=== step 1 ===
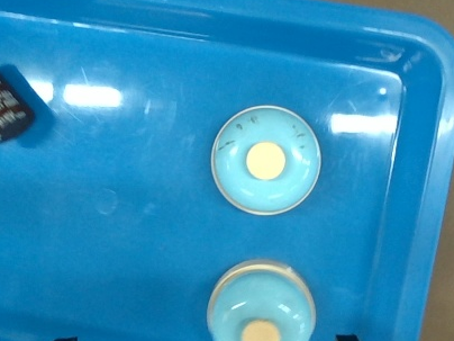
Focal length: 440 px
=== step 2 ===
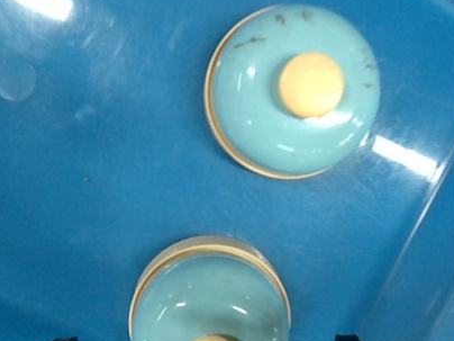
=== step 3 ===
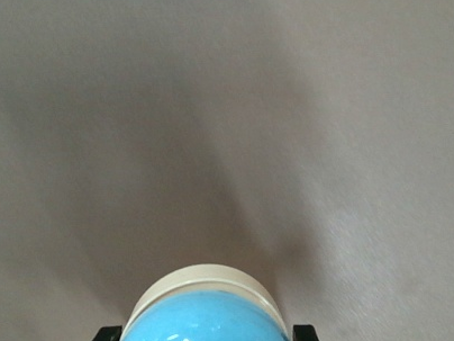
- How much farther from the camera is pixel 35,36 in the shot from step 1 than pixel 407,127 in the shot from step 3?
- 4.1 in
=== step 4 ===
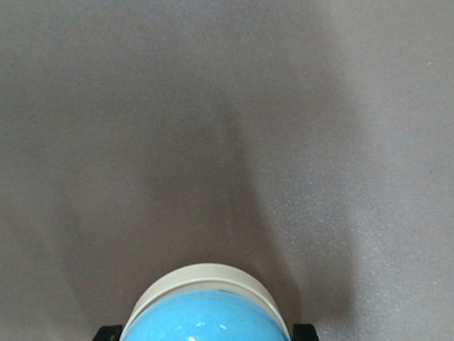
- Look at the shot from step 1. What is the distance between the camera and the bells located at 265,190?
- Around 9.1 in
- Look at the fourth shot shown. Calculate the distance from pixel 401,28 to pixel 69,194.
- Around 5.0 in
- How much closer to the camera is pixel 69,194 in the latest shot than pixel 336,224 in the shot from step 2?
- 1.1 in
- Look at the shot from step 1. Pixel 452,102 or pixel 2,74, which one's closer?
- Pixel 452,102
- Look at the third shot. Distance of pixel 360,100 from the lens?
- Around 6.9 in
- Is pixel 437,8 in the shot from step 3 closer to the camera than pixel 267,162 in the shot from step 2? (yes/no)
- No
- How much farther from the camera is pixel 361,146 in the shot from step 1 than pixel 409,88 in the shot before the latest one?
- 3.4 in
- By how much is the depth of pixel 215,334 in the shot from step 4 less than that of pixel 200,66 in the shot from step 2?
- 2.1 in
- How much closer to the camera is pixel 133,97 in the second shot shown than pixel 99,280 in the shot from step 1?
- 4.2 in
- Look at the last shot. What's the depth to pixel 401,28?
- Around 5.7 in
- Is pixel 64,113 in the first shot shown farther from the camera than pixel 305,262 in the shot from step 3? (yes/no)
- Yes
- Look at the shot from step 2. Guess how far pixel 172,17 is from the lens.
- Around 6.7 in
